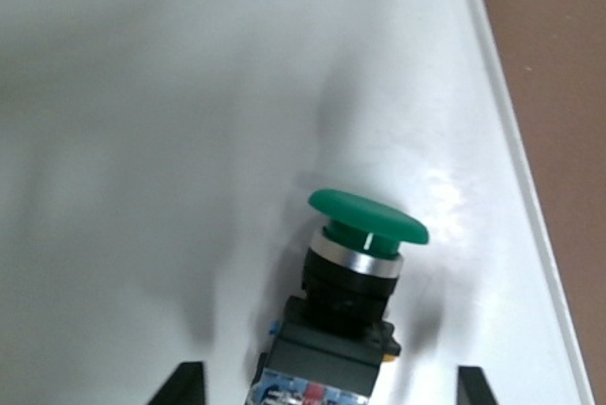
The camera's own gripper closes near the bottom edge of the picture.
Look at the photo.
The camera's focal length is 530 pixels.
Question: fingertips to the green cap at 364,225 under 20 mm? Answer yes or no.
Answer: no

